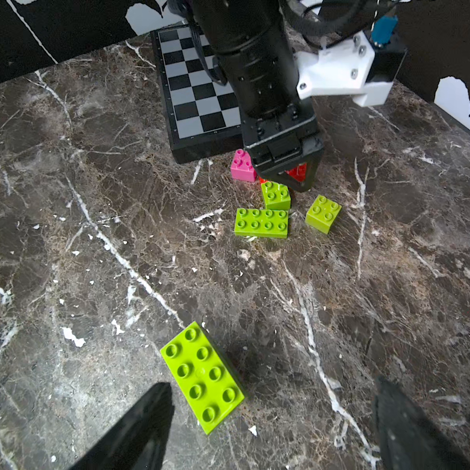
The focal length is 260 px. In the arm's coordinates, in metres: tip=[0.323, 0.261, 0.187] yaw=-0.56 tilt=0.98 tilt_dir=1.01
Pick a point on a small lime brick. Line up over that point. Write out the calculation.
Small lime brick: pixel (324, 209)
Going straight down, the gripper lands at: (270, 398)
Gap right in the image ≈ 0.063 m
Gap up in the image ≈ 0.184 m
Image right, in the arm's axes = (cos(yaw), sin(yaw)) = (cos(-0.56), sin(-0.56)) = (0.847, -0.531)
Image up, in the arm's axes = (-sin(yaw), cos(yaw)) = (0.531, 0.847)
Move = gap right × image right + gap up × image up = 0.063 × (0.847, -0.531) + 0.184 × (0.531, 0.847) = (0.151, 0.122) m
Goal = tip + move = (0.323, 0.261) + (0.151, 0.122) = (0.474, 0.383) m
Distance to move = √(0.151² + 0.122²) = 0.194 m
Already lined up (within 0.02 m)? 0.194 ≥ 0.02, so no
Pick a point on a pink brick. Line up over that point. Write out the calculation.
Pink brick: pixel (243, 172)
Going straight down, the gripper lands at: (270, 398)
Gap right in the image ≈ -0.037 m
Gap up in the image ≈ 0.240 m
Image right, in the arm's axes = (cos(yaw), sin(yaw)) = (cos(-0.56), sin(-0.56)) = (0.847, -0.531)
Image up, in the arm's axes = (-sin(yaw), cos(yaw)) = (0.531, 0.847)
Move = gap right × image right + gap up × image up = -0.037 × (0.847, -0.531) + 0.240 × (0.531, 0.847) = (0.096, 0.223) m
Goal = tip + move = (0.323, 0.261) + (0.096, 0.223) = (0.419, 0.484) m
Distance to move = √(0.096² + 0.223²) = 0.243 m
Already lined up (within 0.02 m)? 0.243 ≥ 0.02, so no
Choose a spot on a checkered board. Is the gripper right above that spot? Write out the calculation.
Checkered board: pixel (201, 111)
Going straight down, the gripper lands at: (270, 398)
Gap right in the image ≈ -0.101 m
Gap up in the image ≈ 0.331 m
Image right, in the arm's axes = (cos(yaw), sin(yaw)) = (cos(-0.56), sin(-0.56)) = (0.847, -0.531)
Image up, in the arm's axes = (-sin(yaw), cos(yaw)) = (0.531, 0.847)
Move = gap right × image right + gap up × image up = -0.101 × (0.847, -0.531) + 0.331 × (0.531, 0.847) = (0.090, 0.334) m
Goal = tip + move = (0.323, 0.261) + (0.090, 0.334) = (0.413, 0.595) m
Distance to move = √(0.090² + 0.334²) = 0.346 m
Lined up (within 0.02 m)? 0.346 ≥ 0.02, so no
